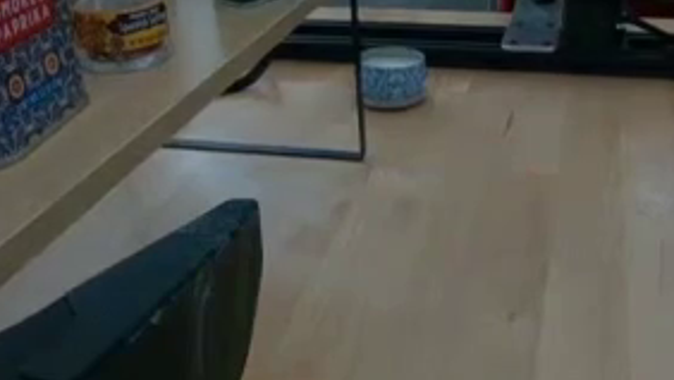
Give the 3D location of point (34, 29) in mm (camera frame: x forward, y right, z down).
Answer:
(281, -107, -58)

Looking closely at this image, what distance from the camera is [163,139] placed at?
1.011ft

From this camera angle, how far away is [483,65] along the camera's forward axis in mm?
723

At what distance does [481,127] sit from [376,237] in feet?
0.567

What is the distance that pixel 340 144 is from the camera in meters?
0.608

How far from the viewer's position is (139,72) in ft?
1.150

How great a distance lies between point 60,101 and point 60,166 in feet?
0.126

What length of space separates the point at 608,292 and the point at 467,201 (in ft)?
0.405

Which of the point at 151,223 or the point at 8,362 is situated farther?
the point at 151,223

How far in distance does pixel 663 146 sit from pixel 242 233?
52.9cm

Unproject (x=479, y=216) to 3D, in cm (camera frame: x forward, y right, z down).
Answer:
(50.2, 9.3, 1.7)

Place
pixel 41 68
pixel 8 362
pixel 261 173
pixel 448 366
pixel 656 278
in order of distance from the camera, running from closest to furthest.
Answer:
pixel 8 362
pixel 41 68
pixel 448 366
pixel 656 278
pixel 261 173

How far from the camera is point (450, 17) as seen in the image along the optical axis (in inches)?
32.41

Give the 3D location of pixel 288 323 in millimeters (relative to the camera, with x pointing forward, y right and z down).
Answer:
(428, -25, 70)

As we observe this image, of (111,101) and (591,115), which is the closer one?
(111,101)

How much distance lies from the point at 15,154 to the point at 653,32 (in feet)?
1.970

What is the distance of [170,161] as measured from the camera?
60.8 cm

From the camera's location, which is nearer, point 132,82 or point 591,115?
point 132,82

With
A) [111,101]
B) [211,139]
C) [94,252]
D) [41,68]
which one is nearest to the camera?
[41,68]

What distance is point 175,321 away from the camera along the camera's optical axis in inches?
3.14

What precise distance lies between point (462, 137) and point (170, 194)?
22.3cm

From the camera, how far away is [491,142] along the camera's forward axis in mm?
592

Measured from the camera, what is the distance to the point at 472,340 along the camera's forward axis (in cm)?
40.2
